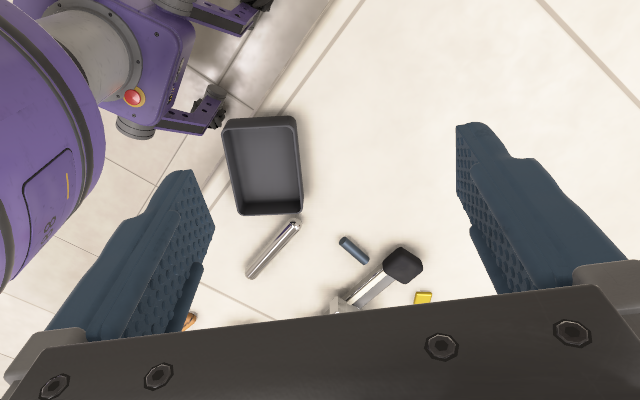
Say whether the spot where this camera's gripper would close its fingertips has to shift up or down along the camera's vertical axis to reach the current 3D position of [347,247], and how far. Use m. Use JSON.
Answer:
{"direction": "down", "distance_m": 0.078}

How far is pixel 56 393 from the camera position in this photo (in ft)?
0.21

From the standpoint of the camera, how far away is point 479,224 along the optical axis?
12.5cm

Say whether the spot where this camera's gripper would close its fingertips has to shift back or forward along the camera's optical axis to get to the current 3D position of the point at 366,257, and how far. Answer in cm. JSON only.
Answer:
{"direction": "forward", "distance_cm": 47.4}

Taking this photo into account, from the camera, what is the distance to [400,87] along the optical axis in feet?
1.62

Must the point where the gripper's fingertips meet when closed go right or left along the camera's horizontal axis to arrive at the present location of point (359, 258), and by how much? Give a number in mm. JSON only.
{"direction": "right", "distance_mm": 58}

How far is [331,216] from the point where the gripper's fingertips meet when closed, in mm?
449

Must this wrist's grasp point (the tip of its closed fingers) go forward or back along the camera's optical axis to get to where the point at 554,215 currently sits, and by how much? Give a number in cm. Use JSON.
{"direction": "back", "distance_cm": 6.2}

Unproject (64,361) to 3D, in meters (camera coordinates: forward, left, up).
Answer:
(0.070, 0.044, -0.028)

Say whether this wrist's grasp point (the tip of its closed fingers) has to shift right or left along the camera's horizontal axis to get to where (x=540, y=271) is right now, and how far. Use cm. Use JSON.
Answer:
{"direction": "right", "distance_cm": 4.1}

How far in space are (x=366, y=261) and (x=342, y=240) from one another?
5.1cm

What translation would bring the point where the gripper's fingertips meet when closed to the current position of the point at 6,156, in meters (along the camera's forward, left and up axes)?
(0.227, 0.293, 0.033)

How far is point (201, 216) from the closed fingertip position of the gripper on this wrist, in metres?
0.05

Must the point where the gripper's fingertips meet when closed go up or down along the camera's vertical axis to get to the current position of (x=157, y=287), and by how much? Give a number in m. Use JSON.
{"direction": "down", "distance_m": 0.032}

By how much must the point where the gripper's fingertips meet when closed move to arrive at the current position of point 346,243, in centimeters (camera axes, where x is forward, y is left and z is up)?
(45.6, -3.7, -7.2)

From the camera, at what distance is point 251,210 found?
567mm

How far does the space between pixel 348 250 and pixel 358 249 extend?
1.7 centimetres

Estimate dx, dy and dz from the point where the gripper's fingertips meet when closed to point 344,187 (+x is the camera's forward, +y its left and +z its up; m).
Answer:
(0.420, -0.032, 0.010)

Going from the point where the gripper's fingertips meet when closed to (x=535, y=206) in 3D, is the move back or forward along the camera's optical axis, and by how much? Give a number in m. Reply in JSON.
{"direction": "back", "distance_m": 0.058}
